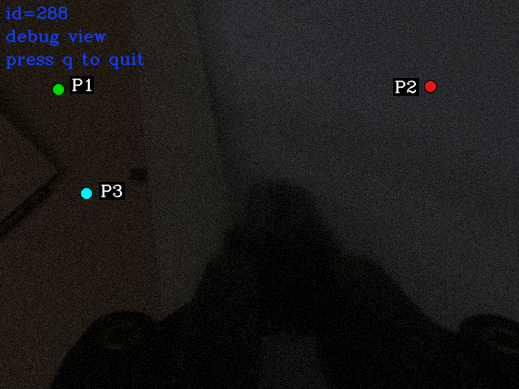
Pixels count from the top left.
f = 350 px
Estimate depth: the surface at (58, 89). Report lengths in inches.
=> ~6.4 in
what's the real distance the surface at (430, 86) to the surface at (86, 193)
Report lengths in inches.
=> ~5.9 in
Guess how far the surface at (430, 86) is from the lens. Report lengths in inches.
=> ~5.7 in
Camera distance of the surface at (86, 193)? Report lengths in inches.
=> ~5.9 in
